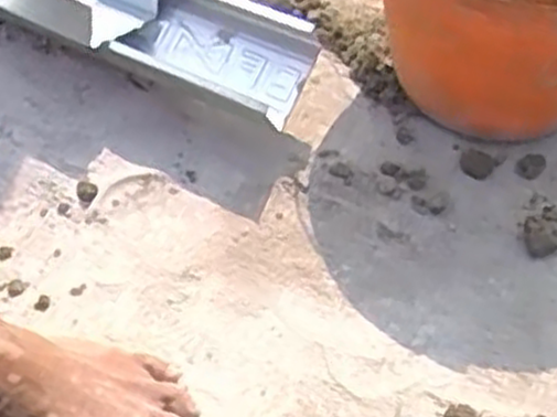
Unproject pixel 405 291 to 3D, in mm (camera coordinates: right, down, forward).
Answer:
(85, 56, 575)

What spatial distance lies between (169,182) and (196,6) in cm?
13.5

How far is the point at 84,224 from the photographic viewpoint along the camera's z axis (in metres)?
0.61

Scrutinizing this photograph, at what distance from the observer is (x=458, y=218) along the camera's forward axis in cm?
60.6

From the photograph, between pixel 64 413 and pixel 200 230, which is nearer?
pixel 64 413

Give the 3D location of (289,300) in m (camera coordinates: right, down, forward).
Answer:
(0.008, 0.061, 0.577)

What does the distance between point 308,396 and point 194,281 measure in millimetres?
110

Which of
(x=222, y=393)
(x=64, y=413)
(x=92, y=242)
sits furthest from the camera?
(x=92, y=242)

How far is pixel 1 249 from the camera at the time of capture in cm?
60.7

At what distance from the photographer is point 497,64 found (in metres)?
0.57

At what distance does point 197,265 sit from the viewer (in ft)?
1.95

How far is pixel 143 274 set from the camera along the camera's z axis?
59.1 centimetres

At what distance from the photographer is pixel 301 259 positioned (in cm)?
59.4

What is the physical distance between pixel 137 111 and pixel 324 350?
0.24 meters

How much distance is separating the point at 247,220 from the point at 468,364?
7.15 inches

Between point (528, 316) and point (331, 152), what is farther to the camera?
point (331, 152)

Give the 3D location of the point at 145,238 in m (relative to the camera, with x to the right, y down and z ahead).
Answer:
(-0.091, 0.021, 0.610)

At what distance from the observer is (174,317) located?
571mm

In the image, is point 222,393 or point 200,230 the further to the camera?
point 200,230

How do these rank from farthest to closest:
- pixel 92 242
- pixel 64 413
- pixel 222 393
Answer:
pixel 92 242
pixel 222 393
pixel 64 413

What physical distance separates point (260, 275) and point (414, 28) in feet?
0.65

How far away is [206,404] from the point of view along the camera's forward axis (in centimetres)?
53.7

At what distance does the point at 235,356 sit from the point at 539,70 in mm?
275
